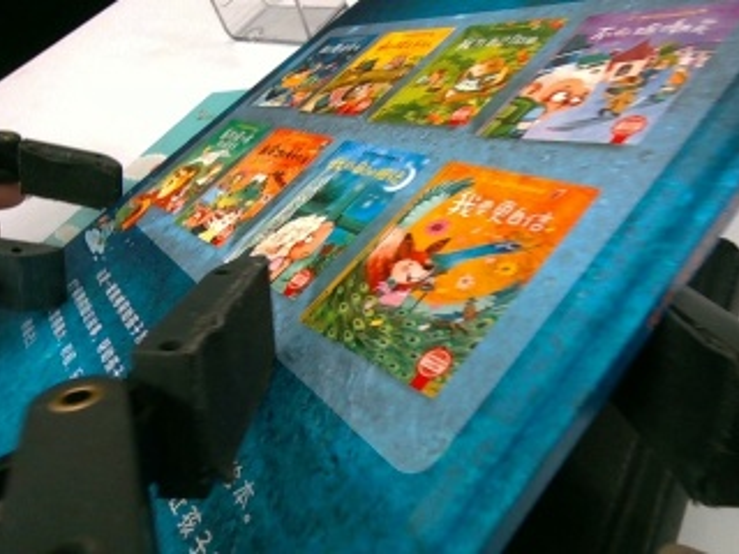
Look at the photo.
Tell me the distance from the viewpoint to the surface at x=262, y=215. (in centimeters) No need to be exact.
16 cm
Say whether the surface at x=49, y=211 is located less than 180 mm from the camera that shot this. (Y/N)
N
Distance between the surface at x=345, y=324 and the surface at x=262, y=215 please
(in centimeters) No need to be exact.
8 cm
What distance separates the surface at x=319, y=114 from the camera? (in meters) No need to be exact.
0.19 m
